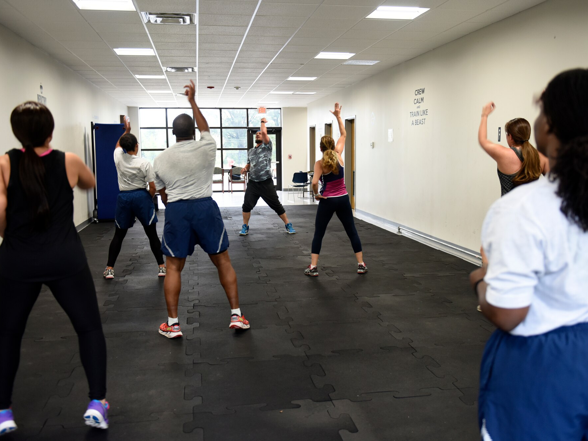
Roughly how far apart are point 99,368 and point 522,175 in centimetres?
274

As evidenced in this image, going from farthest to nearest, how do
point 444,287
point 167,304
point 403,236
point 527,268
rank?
1. point 403,236
2. point 444,287
3. point 167,304
4. point 527,268

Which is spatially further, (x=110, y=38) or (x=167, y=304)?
(x=110, y=38)

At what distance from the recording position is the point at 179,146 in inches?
132

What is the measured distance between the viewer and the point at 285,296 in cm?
464

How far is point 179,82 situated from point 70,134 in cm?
290

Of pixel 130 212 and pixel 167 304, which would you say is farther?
pixel 130 212

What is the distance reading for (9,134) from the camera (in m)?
6.05

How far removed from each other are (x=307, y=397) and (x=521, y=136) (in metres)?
2.19

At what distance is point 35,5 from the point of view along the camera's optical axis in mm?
5207

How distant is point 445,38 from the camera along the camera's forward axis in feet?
22.0

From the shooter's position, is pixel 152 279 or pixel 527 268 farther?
pixel 152 279

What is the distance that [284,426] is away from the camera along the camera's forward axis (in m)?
2.42

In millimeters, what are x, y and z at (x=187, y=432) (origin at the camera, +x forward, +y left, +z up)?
(2368, 491, -981)

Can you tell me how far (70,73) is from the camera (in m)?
9.20

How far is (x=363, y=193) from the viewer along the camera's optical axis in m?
11.0

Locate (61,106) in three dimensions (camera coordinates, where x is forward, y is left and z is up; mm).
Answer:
(8498, 3822, 1884)

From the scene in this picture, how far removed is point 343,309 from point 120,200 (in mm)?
2415

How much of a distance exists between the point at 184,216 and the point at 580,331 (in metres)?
2.64

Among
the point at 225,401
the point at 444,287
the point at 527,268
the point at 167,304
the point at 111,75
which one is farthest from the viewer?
the point at 111,75

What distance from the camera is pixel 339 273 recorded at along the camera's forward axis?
17.9 ft

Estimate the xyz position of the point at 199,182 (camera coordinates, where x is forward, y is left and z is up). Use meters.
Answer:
(3.41, 0.63, 0.25)

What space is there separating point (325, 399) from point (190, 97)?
2.02 meters
